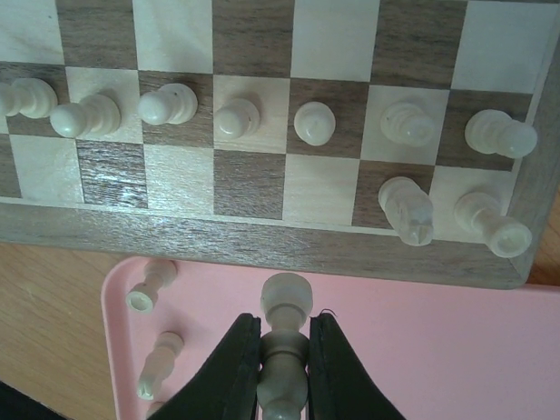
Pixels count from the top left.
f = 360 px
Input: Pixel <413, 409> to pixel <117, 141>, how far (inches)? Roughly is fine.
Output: ~9 in
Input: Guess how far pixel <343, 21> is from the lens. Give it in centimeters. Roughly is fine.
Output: ~13 cm
